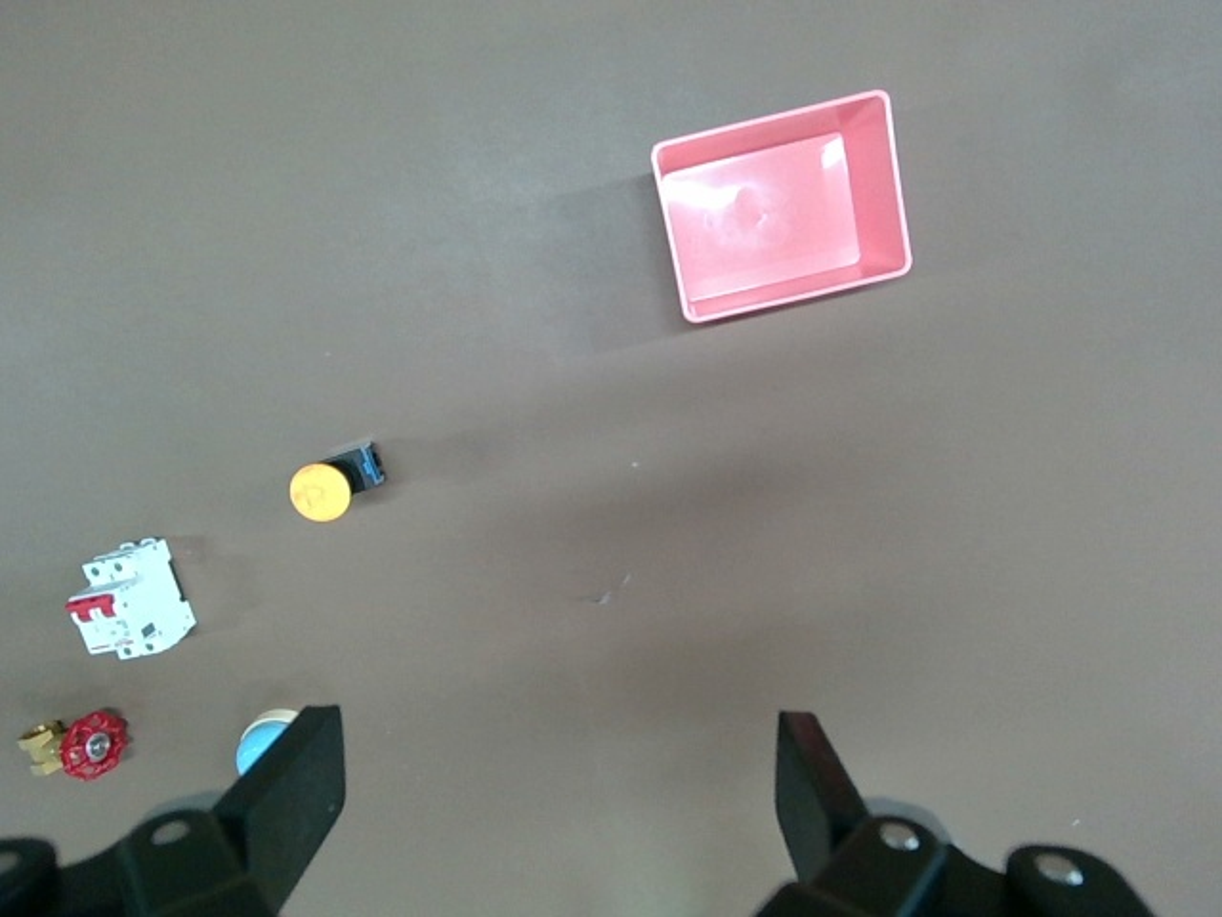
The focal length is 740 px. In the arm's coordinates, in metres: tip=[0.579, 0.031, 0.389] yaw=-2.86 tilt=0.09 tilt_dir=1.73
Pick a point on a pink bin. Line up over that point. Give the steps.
Pink bin: at (783, 205)
Spot straight below the gripper: (601, 435)
Gap right in the image ≈ 0.129 m
Gap up in the image ≈ 0.161 m
Image right, in the arm's axes = (cos(yaw), sin(yaw)) = (cos(-2.86), sin(-2.86)) = (-0.961, -0.278)
Image up, in the arm's axes = (-sin(yaw), cos(yaw)) = (0.278, -0.961)
Move = gap right · image right + gap up · image up = 0.129 · (-0.961, -0.278) + 0.161 · (0.278, -0.961) = (-0.079, -0.191) m
Goal = tip + move = (0.579, 0.031) + (-0.079, -0.191) = (0.500, -0.160) m
Distance to move = √((-0.079)² + (-0.191)²) = 0.207 m
Lined up before the move (within 0.02 m)? 0.207 ≥ 0.02, so no
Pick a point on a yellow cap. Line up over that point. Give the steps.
Yellow cap: at (319, 491)
Spot straight below the gripper: (601, 435)
Gap right in the image ≈ -0.179 m
Gap up in the image ≈ -0.020 m
Image right, in the arm's axes = (cos(yaw), sin(yaw)) = (cos(-2.86), sin(-2.86)) = (-0.961, -0.278)
Image up, in the arm's axes = (-sin(yaw), cos(yaw)) = (0.278, -0.961)
Move = gap right · image right + gap up · image up = -0.179 · (-0.961, -0.278) + (-0.020) · (0.278, -0.961) = (0.166, 0.069) m
Goal = tip + move = (0.579, 0.031) + (0.166, 0.069) = (0.745, 0.100) m
Distance to move = √(0.166² + 0.069²) = 0.180 m
Lined up before the move (within 0.02 m)? 0.180 ≥ 0.02, so no
